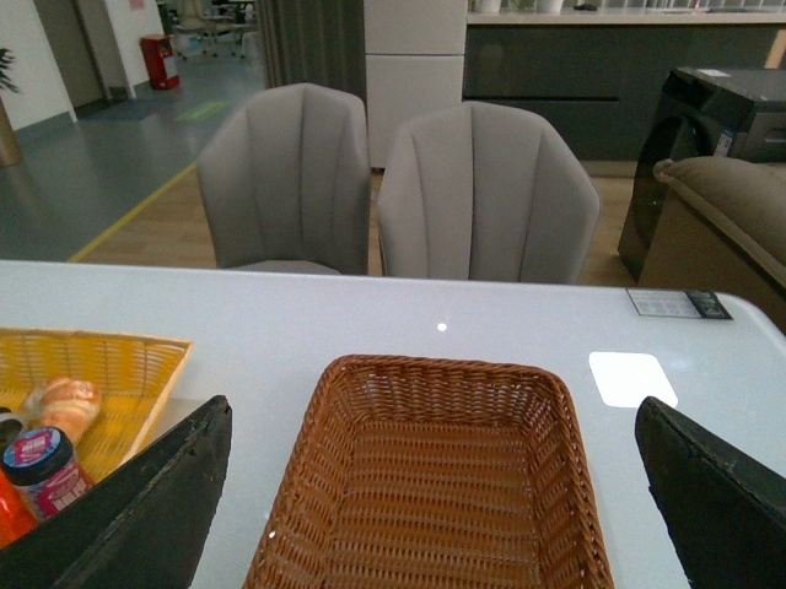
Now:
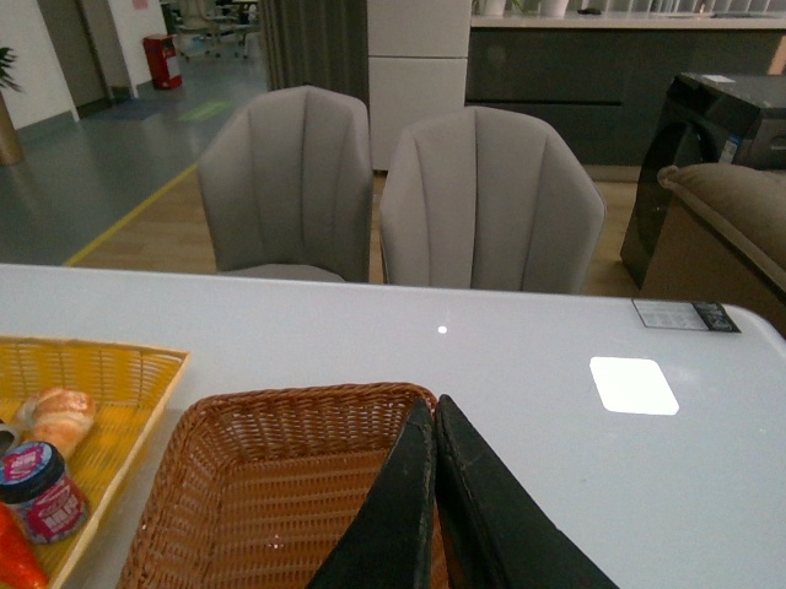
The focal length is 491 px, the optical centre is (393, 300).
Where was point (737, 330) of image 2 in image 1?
[729, 317]
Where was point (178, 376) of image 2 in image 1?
[181, 365]
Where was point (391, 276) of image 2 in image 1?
[389, 270]
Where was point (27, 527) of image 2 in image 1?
[37, 509]
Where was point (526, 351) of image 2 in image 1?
[522, 340]
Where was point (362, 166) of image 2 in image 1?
[360, 162]
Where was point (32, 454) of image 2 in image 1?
[41, 438]
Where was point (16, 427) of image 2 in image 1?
[24, 416]
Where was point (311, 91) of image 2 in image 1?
[309, 88]
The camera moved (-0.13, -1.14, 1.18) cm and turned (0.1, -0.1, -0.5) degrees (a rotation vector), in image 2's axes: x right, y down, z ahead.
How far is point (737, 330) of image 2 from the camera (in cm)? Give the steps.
Match in image 1: (729, 317)
Lens distortion: small
With the camera's turn undone = (729, 317) rotated by (-0.1, 0.1, 0.5) degrees = (730, 321)
Disparity in y = 321 − 330 = -9 px, too small to triangulate
Estimated depth ≈ 73.3 cm
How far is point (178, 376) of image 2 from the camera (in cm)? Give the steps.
Match in image 1: (181, 365)
Lens distortion: small
With the camera's turn undone = (181, 365) rotated by (-0.1, 0.1, 0.5) degrees = (181, 364)
Disparity in y = 364 − 376 = -12 px
Pixels from centre = 364 − 300 = 64 px
Depth = (focal length × move down − pixels from centre × move ahead) / disparity = (491 × (-1.14) − 64 × 1.18) / (-12) = (-559.74 − 75.52) / (-12) = -635.26 / (-12) = 52.9 cm
